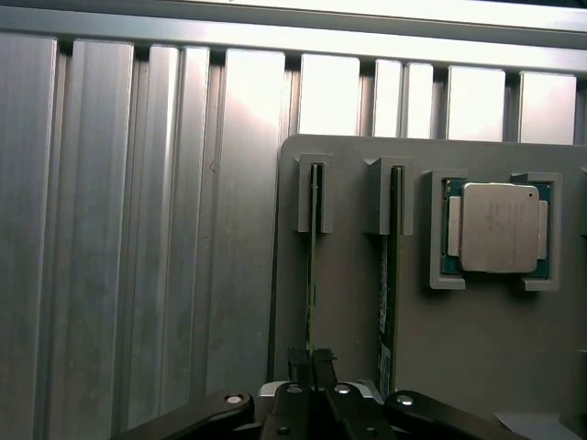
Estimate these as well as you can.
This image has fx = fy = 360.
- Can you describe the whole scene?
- A black gripper reaches in from the bottom edge towards a flat grey panel with raised holders. Two thin boards stand edge-on in slots, and a square computer processor with a metal lid sits in a holder to their right. Behind the panel is a ridged, silvery metal surface.
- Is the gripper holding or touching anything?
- The gripper's tips are at the lower end of the left thin green board and seem to be gripping or touching it.
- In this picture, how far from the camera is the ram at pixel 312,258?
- about 6.5 inches
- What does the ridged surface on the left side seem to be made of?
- It seems to be made of shiny, silvery metal.
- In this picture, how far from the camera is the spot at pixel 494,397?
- about 7.3 inches
